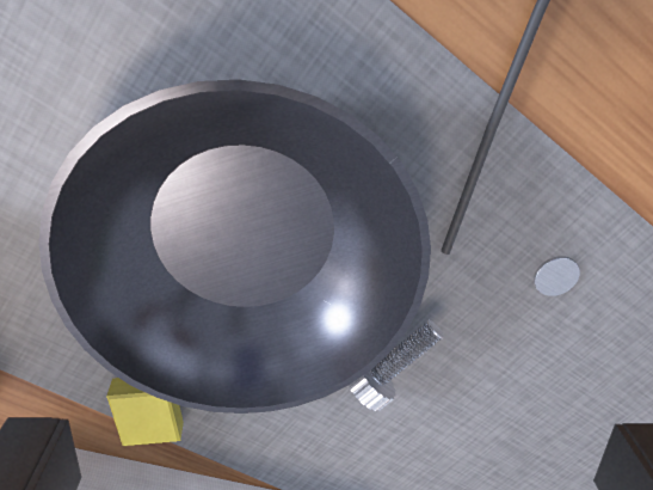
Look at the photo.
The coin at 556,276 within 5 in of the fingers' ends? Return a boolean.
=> False
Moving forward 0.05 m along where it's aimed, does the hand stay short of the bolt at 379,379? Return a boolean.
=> True
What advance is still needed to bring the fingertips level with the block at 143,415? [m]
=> 0.115 m.
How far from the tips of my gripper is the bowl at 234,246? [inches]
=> 5.1 in.
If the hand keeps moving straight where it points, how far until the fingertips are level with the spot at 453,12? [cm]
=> 12.7 cm.
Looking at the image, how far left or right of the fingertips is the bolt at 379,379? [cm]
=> Right by 2.6 cm.
